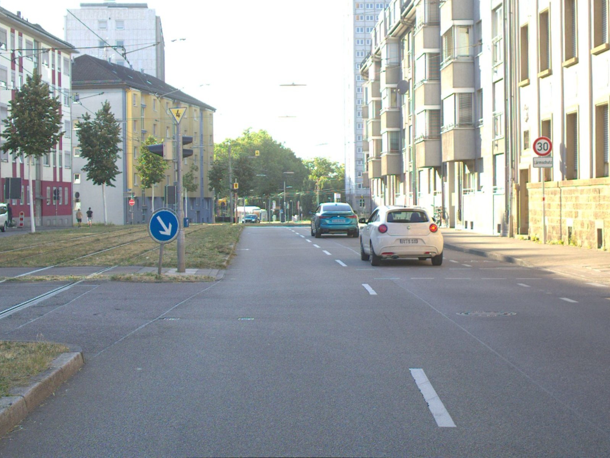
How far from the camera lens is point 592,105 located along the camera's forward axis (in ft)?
120

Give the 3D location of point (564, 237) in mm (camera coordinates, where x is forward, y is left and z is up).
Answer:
(39805, -7883, -243)

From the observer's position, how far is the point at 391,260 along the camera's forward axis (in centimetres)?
3066

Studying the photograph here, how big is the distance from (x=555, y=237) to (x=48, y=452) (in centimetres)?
3481

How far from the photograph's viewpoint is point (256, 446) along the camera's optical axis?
26.6ft

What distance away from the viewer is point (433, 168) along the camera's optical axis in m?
72.4

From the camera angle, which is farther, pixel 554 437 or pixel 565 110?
pixel 565 110

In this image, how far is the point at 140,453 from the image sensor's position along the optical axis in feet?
25.7

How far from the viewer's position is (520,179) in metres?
46.5

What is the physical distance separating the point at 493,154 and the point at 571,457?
147ft

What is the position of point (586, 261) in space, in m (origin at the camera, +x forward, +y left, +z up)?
(30.70, -6.60, -0.76)

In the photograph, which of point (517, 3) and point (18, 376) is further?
point (517, 3)

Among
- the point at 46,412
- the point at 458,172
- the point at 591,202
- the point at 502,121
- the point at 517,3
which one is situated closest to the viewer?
the point at 46,412

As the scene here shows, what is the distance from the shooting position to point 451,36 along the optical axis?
6314 centimetres

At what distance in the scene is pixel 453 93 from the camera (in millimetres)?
63155

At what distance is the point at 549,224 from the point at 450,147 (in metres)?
21.7

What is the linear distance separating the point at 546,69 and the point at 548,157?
13.6ft

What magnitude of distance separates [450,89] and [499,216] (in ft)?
45.6

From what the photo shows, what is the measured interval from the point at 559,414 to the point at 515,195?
1516 inches

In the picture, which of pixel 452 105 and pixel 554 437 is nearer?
pixel 554 437

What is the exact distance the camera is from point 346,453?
26.1 ft

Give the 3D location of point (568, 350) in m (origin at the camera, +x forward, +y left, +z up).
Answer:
(13.36, -2.68, -1.22)

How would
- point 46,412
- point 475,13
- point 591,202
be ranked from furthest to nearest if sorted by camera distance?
point 475,13
point 591,202
point 46,412
